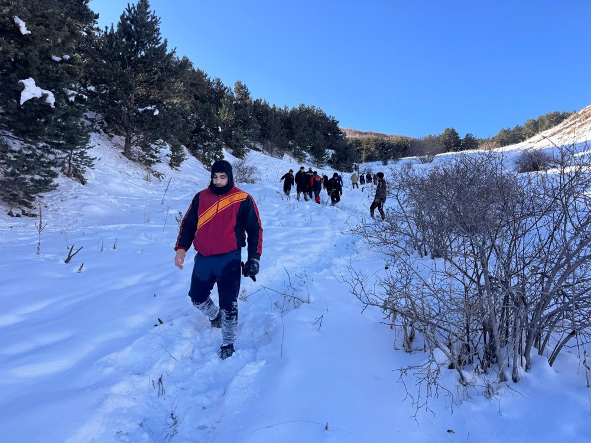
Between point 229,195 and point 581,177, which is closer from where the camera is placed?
point 581,177

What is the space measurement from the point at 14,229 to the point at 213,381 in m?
6.33

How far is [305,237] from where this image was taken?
659 cm

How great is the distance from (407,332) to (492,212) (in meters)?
1.35

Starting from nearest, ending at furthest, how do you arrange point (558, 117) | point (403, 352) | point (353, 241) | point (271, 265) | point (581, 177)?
point (581, 177), point (403, 352), point (271, 265), point (353, 241), point (558, 117)

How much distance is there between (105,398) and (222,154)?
20.0 m

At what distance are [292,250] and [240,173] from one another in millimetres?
11181

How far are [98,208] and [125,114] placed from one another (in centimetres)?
673

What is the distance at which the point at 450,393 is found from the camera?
1.91 meters

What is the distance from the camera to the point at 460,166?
3.38m

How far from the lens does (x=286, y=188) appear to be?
40.0 feet

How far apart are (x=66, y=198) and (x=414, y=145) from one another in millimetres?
47287

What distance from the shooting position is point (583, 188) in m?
1.78

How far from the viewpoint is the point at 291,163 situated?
104 ft

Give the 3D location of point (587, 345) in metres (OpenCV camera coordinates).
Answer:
(2.28, 0.97, 2.19)

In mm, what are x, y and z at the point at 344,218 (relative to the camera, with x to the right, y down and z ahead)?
(1635, -88, 9289)

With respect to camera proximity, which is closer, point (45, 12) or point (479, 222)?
point (479, 222)

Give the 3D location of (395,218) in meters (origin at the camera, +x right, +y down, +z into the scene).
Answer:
(1.57, -0.05, 4.41)

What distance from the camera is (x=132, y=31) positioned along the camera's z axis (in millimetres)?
12461

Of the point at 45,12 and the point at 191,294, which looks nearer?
the point at 191,294

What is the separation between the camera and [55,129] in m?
7.11

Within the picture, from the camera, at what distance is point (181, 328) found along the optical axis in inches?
115

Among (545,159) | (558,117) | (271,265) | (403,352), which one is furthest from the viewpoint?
(558,117)
